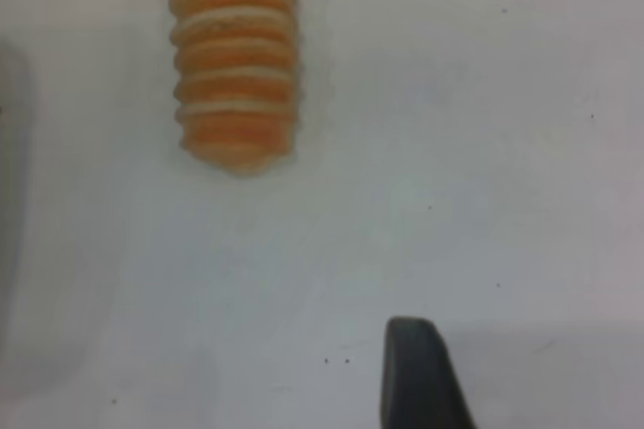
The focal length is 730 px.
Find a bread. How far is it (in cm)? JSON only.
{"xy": [232, 2], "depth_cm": 35.5}
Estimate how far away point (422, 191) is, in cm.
35.8
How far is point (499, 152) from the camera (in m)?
0.36
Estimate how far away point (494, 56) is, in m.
0.37
